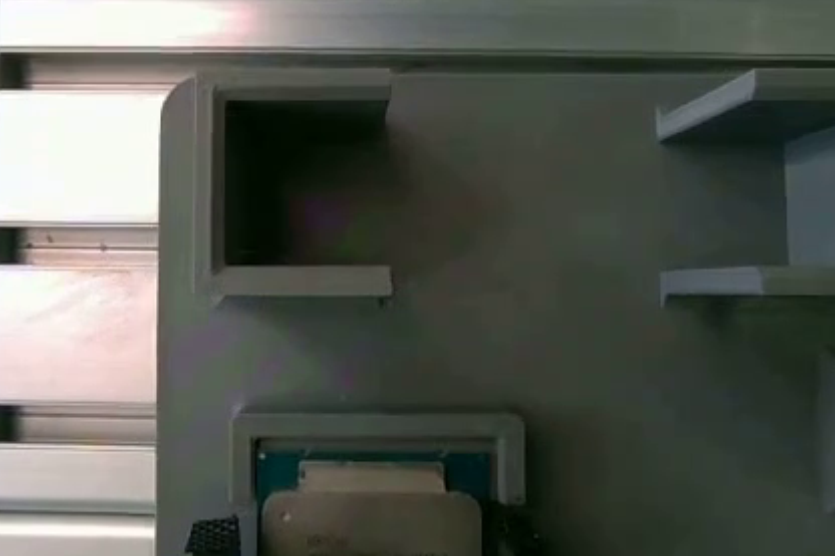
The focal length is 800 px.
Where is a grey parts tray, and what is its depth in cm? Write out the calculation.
Position in the image: (524, 203)
Endpoints: (158, 384), (817, 389)
Span in pixels = √((817 − 158)² + (389 − 384)²) = 659 px
Physical span ≈ 14.0 cm
Distance from the camera = focal length × physical span ÷ span in pixels = 800 × 14.0 ÷ 659 = 17.0 cm
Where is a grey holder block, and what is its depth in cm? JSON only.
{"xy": [277, 133], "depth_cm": 16.2}
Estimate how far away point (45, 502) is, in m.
0.177
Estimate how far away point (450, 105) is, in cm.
17.3
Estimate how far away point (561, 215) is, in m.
0.171
